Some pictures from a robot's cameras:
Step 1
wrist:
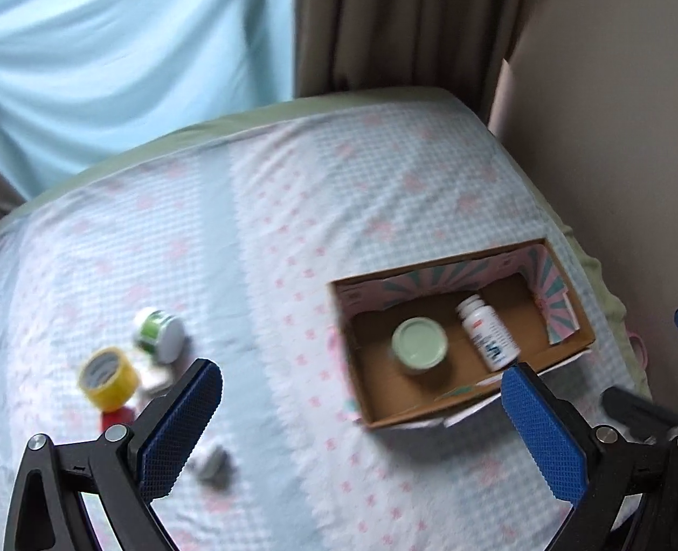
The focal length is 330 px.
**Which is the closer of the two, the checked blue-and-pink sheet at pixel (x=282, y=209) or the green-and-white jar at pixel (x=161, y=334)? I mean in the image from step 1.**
the green-and-white jar

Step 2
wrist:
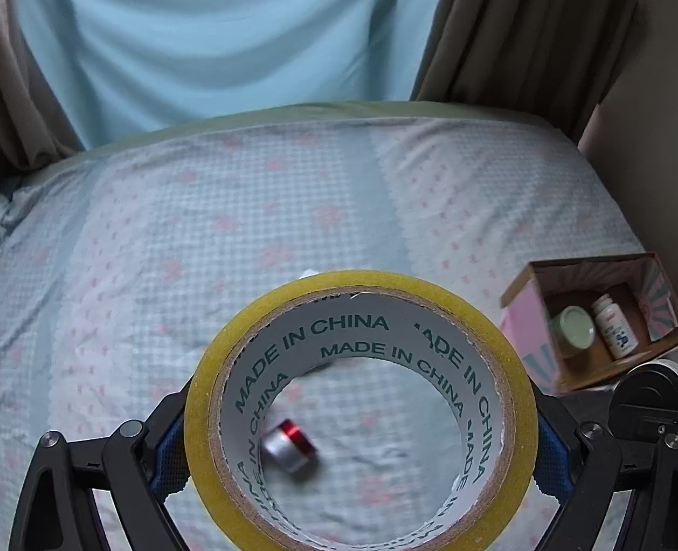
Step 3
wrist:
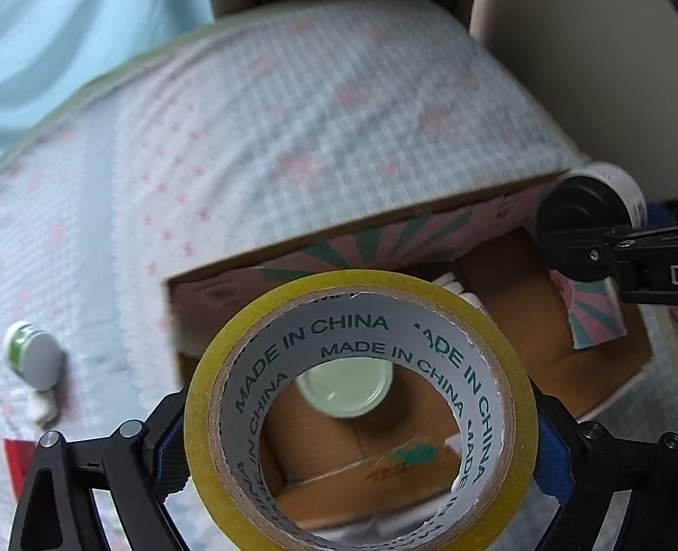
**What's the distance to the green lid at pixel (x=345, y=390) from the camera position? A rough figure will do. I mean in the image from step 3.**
about 23 cm

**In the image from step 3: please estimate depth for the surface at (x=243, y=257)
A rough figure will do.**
about 20 cm

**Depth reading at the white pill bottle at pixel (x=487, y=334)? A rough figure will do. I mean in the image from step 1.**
about 40 cm

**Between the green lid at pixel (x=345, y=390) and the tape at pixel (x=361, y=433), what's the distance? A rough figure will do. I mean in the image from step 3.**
about 6 cm

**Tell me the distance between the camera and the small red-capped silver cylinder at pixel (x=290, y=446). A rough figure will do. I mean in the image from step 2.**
about 31 cm

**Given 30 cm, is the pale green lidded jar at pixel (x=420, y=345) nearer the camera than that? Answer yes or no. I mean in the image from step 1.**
no

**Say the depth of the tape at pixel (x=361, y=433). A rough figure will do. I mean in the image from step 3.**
about 25 cm

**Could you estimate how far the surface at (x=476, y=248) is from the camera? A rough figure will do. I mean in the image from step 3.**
about 29 cm

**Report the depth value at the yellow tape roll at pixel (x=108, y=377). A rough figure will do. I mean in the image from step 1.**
about 38 cm

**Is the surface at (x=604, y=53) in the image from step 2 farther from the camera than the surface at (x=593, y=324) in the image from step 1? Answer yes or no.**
yes

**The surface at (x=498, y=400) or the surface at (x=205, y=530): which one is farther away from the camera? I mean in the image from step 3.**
the surface at (x=205, y=530)

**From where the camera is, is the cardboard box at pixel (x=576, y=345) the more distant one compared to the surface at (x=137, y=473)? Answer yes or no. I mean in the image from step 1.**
yes

